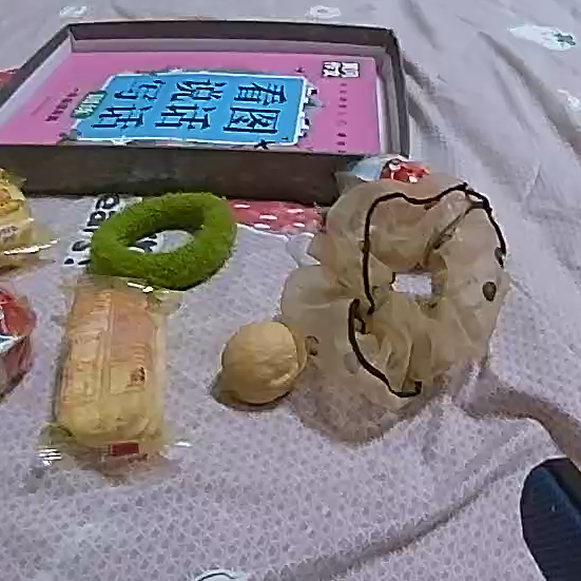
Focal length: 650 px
Prompt: Does sliding the walnut at (263, 362) across to the dark shallow box at (156, 178) bring it closer to the camera or take it farther from the camera?
Response: Farther.

Prompt: if the fingers only open to 0.84 in, is the walnut at (263, 362) narrow enough for them? Reply YES or NO.
Response: NO.

Prompt: Does the dark shallow box at (156, 178) have to move farther from or closer to the camera to get to the long orange biscuit pack at (109, 371)?
Response: Closer.

